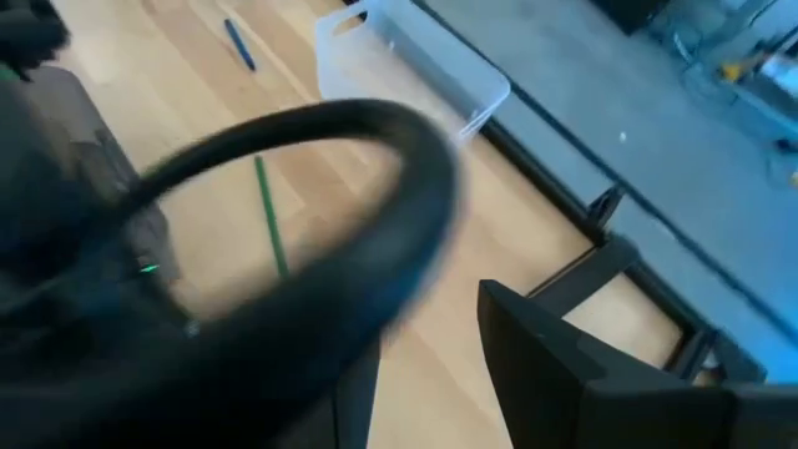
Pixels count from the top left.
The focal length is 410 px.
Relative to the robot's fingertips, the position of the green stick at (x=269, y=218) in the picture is higher.
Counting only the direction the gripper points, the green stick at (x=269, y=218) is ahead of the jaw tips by 272 millimetres.
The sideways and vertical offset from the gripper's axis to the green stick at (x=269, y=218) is 135 millimetres to the left and 79 millimetres down.
